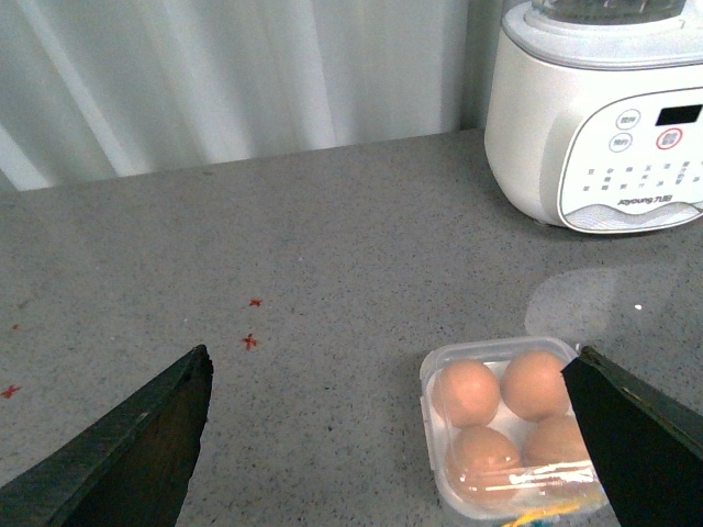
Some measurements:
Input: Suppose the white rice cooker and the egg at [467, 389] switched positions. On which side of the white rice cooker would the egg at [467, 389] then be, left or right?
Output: right
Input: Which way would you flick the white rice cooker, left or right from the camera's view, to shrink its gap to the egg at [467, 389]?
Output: left
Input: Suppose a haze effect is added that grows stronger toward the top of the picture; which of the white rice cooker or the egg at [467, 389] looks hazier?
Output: the white rice cooker
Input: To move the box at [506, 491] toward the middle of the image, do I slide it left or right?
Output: left
